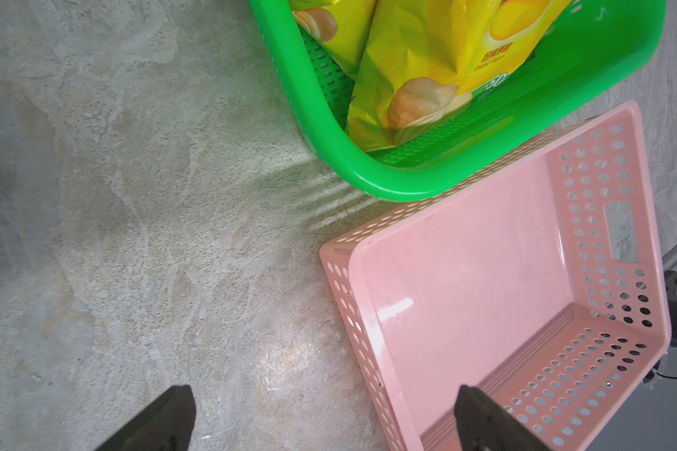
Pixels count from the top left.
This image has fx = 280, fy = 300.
how much further does the gripper need to advance to be level with the pink basket located at [485, 289]
(Unit: metres)
0.186 metres
Should the end effector go left or right so it's aligned with the pink basket located at [485, 289]?
right
